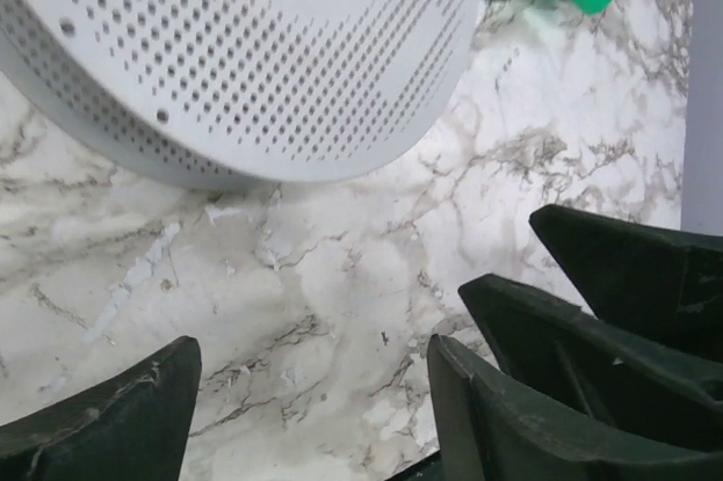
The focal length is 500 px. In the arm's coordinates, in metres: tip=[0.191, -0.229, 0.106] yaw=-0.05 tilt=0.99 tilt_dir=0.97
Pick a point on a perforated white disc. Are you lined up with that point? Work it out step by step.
Perforated white disc: at (297, 87)
Spot straight below the gripper: (186, 312)
Error right in the picture ~ 0.011 m
Error up in the picture ~ 0.084 m
Picture right, in the arm's axes = (cos(yaw), sin(yaw)) = (cos(-0.05), sin(-0.05)) = (0.999, -0.050)
Picture up, in the arm's axes = (-sin(yaw), cos(yaw)) = (0.050, 0.999)
Move = error right * picture right + error up * picture up = 0.011 * (0.999, -0.050) + 0.084 * (0.050, 0.999) = (0.015, 0.083) m
New position = tip + move = (0.191, -0.229) + (0.015, 0.083) = (0.206, -0.146) m
Distance to move = sqrt(0.015**2 + 0.083**2) = 0.084 m
Lined up (within 0.02 m)? 0.084 >= 0.02, so no
